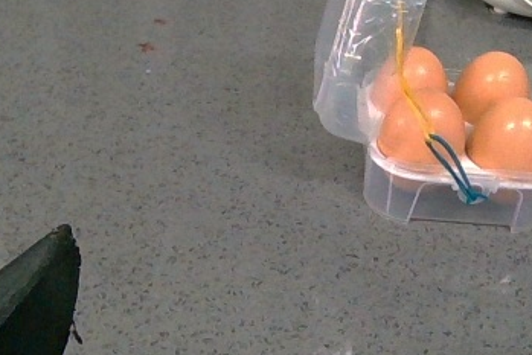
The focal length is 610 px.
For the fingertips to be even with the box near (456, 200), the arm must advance 160 mm.
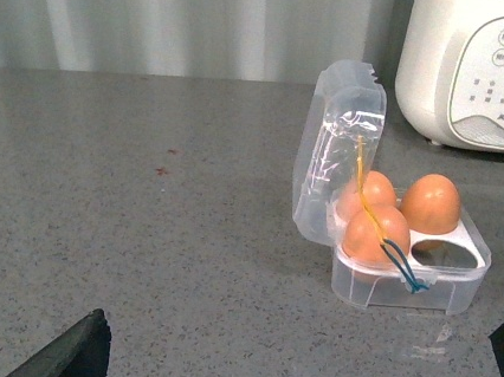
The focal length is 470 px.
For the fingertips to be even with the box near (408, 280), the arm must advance 152 mm.
